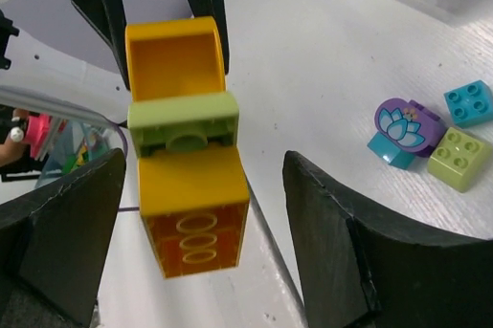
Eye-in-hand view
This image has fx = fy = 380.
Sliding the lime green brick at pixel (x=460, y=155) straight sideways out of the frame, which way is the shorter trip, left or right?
right
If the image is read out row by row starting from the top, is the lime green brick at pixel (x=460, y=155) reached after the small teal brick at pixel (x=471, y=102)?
yes
